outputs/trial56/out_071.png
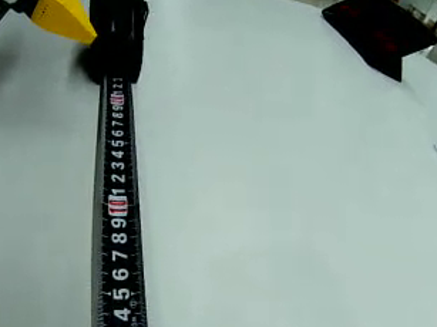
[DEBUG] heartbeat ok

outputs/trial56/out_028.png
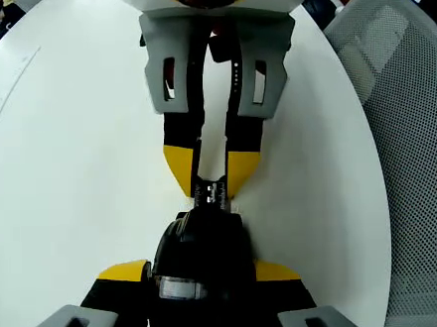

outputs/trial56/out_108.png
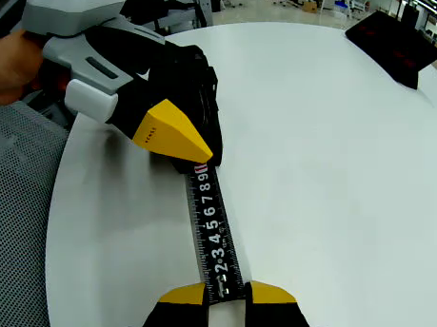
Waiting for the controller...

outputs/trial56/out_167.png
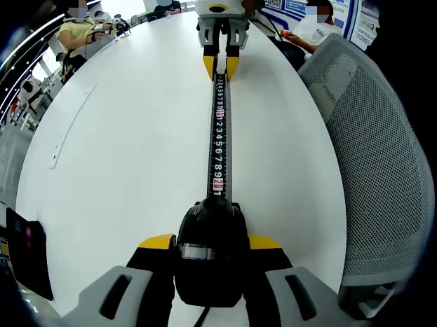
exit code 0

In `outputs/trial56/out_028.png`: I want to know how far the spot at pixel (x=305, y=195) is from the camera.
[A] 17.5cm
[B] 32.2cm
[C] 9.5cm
A
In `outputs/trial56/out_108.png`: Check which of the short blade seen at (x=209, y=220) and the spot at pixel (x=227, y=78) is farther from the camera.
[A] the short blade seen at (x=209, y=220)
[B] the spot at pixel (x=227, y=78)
B
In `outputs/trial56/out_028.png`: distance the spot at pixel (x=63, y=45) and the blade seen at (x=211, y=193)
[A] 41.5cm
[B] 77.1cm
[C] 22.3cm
A
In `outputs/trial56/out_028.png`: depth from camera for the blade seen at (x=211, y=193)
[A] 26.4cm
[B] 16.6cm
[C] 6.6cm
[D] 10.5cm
B
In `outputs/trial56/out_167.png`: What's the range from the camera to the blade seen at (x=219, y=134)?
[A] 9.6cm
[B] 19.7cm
B
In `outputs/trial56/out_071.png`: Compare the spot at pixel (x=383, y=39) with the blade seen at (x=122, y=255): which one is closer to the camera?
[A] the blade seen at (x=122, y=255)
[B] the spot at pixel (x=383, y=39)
A
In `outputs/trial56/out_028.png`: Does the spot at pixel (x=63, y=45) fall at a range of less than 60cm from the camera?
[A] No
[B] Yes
B
